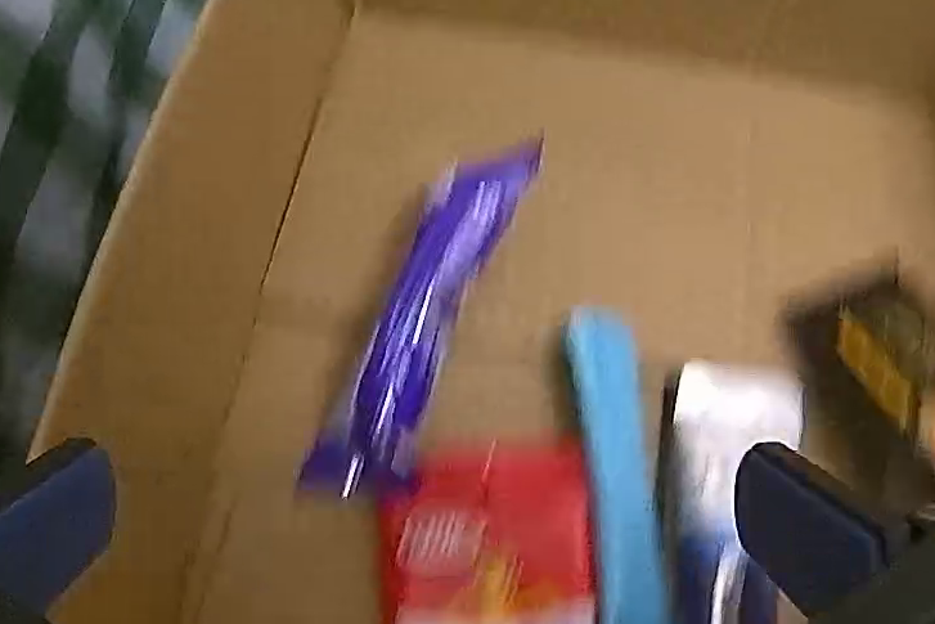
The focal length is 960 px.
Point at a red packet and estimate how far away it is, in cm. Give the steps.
Position in the image: (490, 551)
Edges: (384, 585), (594, 573)
Size in the image = sqrt((594 - 384)**2 + (585 - 573)**2) = 210 px
Actual size ~ 5.8 cm
Depth = focal length * actual size / size in the image = 960 * 5.8 / 210 = 26.5 cm
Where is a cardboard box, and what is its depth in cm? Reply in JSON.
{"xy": [776, 80], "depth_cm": 35.4}
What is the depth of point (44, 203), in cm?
30.3
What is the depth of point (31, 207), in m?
0.295
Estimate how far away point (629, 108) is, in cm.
34.8
